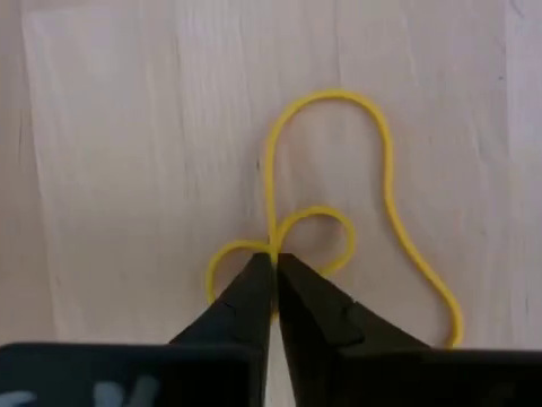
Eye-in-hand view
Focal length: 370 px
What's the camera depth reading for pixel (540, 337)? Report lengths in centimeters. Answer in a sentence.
As far as I can tell, pixel (540, 337) is 10.7 cm from the camera.

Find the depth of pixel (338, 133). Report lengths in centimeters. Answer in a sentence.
Seen from the camera, pixel (338, 133) lies at a depth of 10.4 cm.

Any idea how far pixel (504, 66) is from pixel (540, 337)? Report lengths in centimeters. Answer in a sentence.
The distance from pixel (504, 66) to pixel (540, 337) is 7.5 cm.

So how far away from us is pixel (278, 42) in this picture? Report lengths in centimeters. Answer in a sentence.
Pixel (278, 42) lies at roughly 10.2 cm from the camera.

